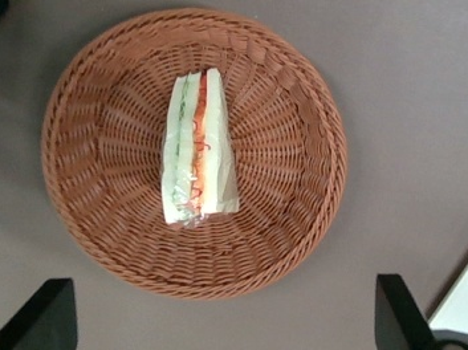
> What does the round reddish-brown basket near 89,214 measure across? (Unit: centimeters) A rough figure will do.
29 cm
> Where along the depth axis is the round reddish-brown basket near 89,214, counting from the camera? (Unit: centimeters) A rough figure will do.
53 cm
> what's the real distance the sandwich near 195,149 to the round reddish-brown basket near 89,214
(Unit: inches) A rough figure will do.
6 in
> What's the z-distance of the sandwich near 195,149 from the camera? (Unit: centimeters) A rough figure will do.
45 cm
